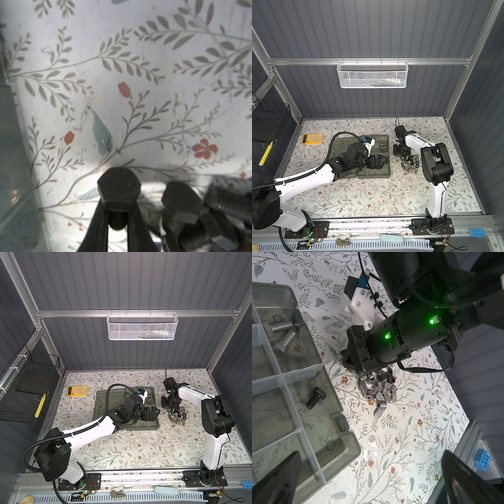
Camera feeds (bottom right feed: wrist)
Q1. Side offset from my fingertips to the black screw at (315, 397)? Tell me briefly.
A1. Maybe 3.6 inches left.

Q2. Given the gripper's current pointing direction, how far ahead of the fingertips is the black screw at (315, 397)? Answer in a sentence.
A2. It's 5.6 inches.

